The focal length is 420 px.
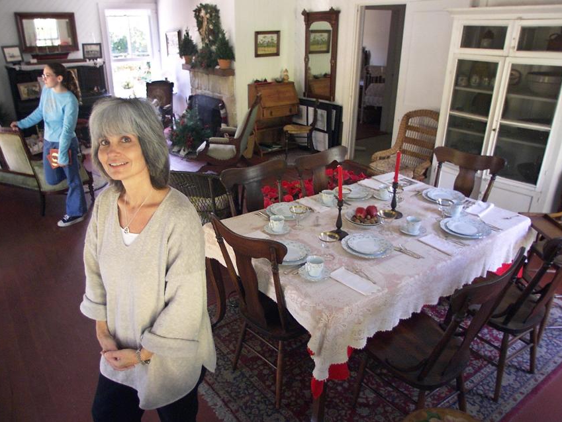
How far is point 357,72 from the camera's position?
5616 mm

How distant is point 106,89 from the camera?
705cm

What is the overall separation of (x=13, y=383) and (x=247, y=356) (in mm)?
1274

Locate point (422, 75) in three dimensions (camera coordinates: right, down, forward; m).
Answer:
(1.57, -1.50, 4.74)

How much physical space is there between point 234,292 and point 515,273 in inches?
72.0

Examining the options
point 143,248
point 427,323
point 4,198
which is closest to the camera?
point 143,248

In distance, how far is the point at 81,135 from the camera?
658 cm

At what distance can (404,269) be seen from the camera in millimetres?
1918

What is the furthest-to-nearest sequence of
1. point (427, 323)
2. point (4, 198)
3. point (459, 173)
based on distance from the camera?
point (4, 198), point (459, 173), point (427, 323)

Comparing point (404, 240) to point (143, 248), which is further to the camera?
point (404, 240)

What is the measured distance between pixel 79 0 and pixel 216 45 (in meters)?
2.55

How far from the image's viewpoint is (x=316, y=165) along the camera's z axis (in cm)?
298

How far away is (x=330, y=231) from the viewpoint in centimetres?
226

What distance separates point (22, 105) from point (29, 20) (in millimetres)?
1279

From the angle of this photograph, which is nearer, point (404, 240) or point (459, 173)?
point (404, 240)

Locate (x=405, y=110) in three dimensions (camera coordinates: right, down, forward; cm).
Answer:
(146, -117, 501)

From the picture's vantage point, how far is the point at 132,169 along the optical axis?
4.10 ft

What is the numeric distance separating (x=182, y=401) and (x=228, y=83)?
540 centimetres

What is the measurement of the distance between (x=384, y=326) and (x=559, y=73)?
2661 mm

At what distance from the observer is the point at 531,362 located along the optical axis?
2.35 m

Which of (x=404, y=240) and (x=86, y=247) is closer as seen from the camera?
(x=86, y=247)

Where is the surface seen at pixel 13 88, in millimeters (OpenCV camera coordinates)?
(-3897, -1784, 6047)

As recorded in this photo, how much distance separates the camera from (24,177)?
4242mm
